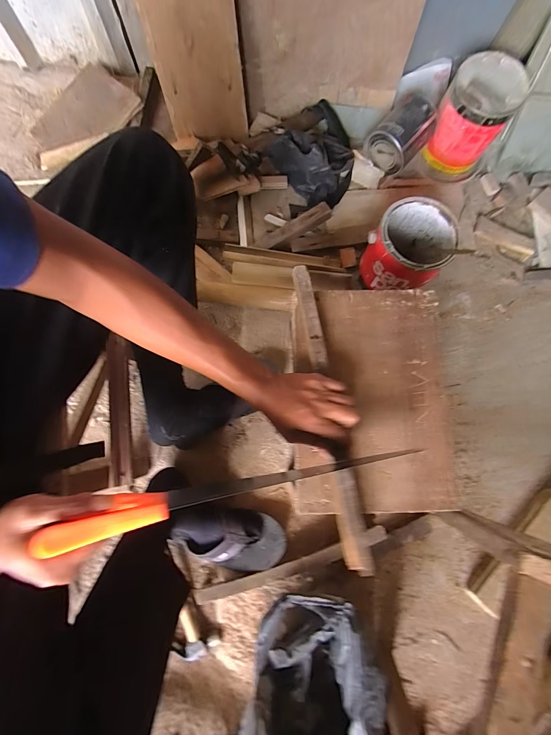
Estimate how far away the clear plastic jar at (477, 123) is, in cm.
72.2
